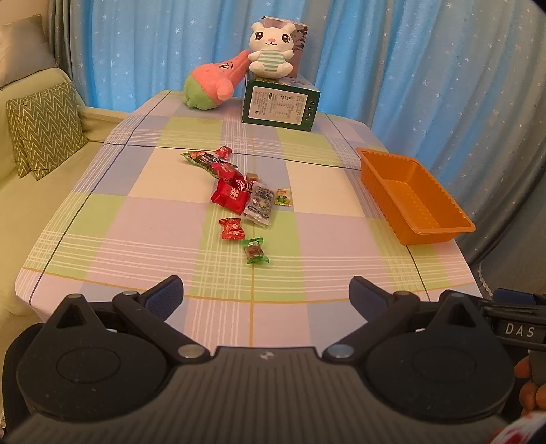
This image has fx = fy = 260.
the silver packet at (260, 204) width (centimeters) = 3.9
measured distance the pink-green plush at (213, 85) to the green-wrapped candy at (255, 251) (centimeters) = 53.4
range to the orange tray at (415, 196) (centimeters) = 57.8
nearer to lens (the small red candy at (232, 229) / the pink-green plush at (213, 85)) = small red candy
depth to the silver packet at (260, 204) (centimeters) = 41.1
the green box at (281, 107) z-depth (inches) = 26.1
